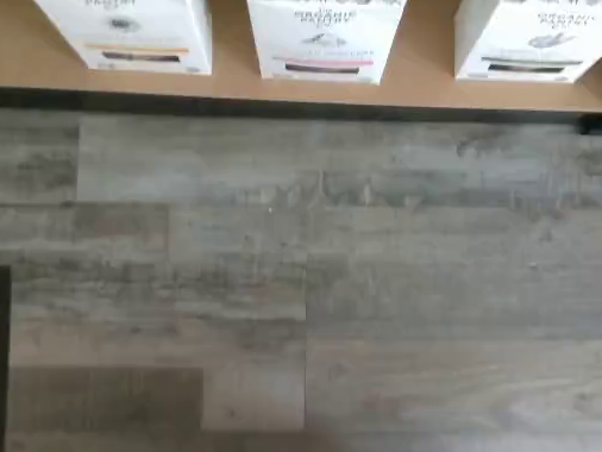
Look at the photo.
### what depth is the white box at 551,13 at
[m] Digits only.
0.561

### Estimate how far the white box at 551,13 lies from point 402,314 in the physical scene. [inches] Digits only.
13.3

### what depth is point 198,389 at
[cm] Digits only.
74.9

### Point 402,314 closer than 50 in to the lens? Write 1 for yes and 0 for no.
1

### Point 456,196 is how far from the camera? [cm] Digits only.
78.1

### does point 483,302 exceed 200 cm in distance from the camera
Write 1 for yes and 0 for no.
0

